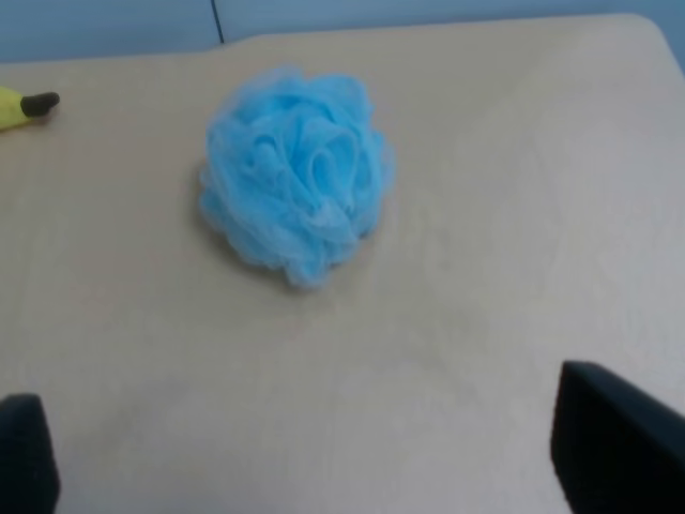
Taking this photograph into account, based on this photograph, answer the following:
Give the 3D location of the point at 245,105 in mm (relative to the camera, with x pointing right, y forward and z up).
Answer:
(-69, 438, 110)

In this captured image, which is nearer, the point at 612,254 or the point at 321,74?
the point at 612,254

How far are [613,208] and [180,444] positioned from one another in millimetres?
349

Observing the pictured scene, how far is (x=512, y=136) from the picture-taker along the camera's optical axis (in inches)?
21.38

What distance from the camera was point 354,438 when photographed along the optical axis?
0.400 meters

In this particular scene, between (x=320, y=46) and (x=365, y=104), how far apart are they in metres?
0.211

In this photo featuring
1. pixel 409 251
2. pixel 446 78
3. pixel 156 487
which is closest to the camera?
pixel 156 487

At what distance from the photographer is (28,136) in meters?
0.572

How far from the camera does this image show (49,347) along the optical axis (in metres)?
0.448

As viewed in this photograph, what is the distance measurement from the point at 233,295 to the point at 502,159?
240 mm

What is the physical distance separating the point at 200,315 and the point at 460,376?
18.2 cm

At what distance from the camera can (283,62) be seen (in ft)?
2.019

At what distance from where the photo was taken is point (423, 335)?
1.440 ft

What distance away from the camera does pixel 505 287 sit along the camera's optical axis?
0.458 metres

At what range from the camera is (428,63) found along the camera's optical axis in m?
0.603

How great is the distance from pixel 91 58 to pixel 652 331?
1.780 feet

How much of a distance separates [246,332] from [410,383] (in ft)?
0.382

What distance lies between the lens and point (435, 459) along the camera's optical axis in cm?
39.0

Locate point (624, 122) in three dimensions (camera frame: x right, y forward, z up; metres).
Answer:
(0.227, 0.546, 0.122)

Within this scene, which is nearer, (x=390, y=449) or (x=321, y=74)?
(x=390, y=449)

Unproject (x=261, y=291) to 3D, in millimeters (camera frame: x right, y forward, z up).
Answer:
(-62, 466, -15)

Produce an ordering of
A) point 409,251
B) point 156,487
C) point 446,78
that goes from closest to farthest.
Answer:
point 156,487 → point 409,251 → point 446,78
